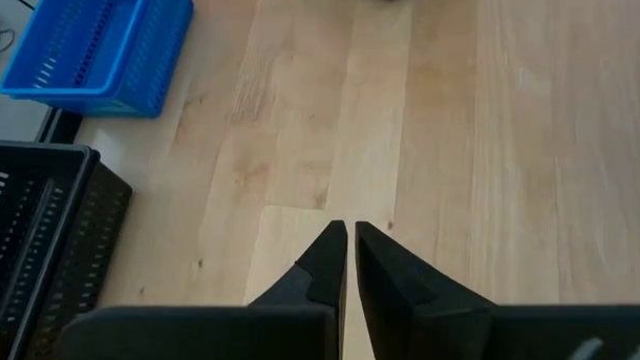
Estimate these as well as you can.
When the surface at (x=476, y=351) and the surface at (x=419, y=231) are compared by camera distance, the farther is the surface at (x=419, y=231).
Looking through the camera, the surface at (x=486, y=249) is about 20.3 cm away.
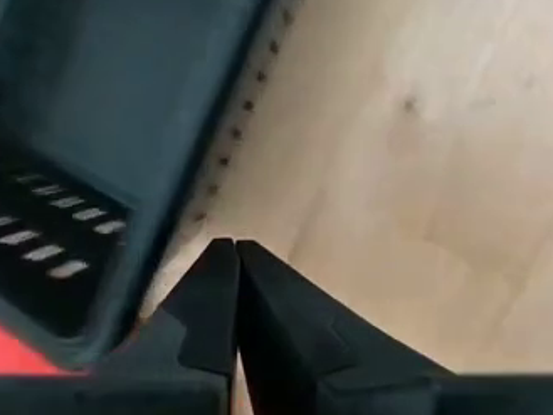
Looking through the camera, the surface at (x=224, y=59) is about 9.1 cm away.
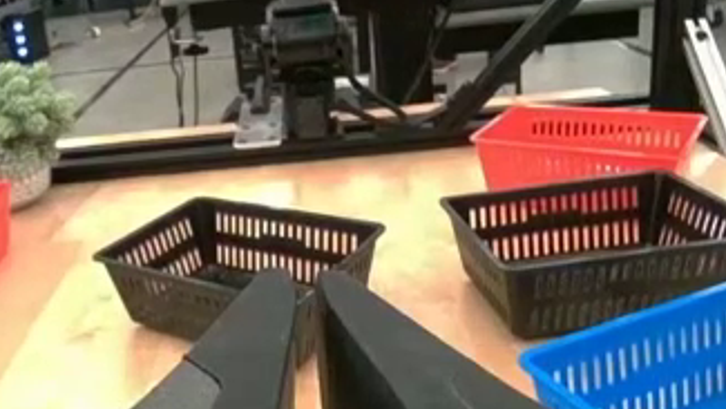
Looking through the camera, the surface at (x=707, y=309) is about 37.0 cm away.
